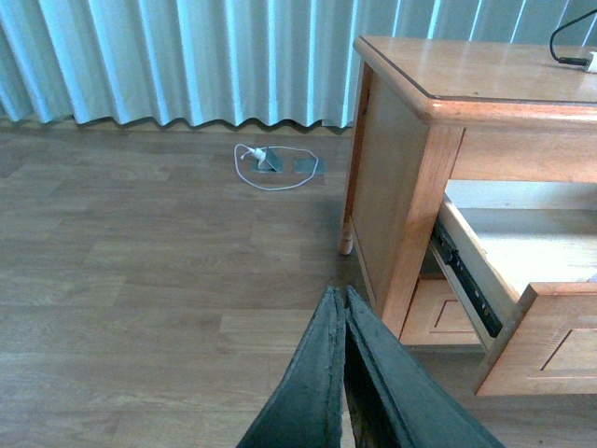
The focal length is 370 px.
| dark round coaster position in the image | Not in frame. |
| 3D distance between the wood-plank floor at (140, 260) and the spot at (122, 116) (m) | 1.0 |
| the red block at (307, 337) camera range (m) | No red block visible. |
